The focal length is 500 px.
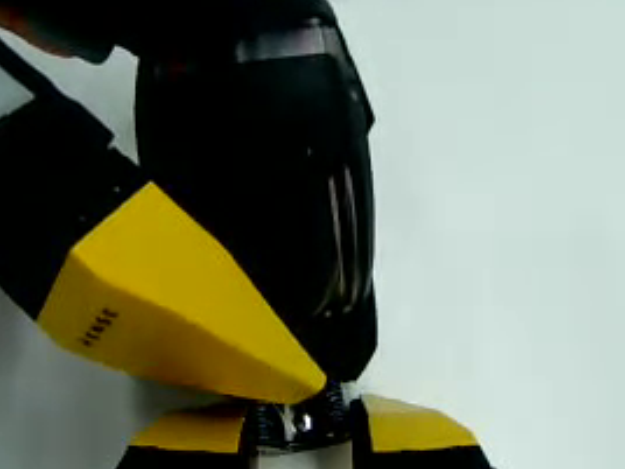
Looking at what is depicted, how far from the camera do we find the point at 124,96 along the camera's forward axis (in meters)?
0.197

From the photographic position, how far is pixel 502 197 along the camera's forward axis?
0.541 ft

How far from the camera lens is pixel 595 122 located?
0.183 meters

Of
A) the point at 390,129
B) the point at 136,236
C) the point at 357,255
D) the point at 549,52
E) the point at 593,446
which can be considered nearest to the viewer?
the point at 136,236

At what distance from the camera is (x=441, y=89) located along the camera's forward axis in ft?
0.633

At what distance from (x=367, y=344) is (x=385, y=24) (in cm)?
16.4

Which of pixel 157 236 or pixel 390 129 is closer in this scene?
pixel 157 236

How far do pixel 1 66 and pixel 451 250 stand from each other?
13.4 centimetres

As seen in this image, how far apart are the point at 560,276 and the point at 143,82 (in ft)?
0.446

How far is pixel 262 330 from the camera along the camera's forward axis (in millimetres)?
80

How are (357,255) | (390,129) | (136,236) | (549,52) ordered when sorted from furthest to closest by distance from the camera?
(549,52), (390,129), (357,255), (136,236)

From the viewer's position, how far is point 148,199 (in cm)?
7.4

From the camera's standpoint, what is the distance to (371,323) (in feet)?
0.367

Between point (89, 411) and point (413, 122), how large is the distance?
0.497 feet

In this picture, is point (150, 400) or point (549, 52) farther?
point (549, 52)

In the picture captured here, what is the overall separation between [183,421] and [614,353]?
0.415 feet

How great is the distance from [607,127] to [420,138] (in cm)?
8.6

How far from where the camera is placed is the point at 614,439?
11.9 centimetres

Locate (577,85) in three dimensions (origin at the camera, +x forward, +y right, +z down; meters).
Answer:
(0.195, 0.121, -0.064)

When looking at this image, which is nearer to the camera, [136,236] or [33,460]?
[136,236]

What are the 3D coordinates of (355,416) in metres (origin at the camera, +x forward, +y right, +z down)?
(0.111, 0.010, 0.043)

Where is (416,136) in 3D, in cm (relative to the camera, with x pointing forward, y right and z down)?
(18.0, 3.9, -3.6)

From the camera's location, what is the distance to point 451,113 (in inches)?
7.33
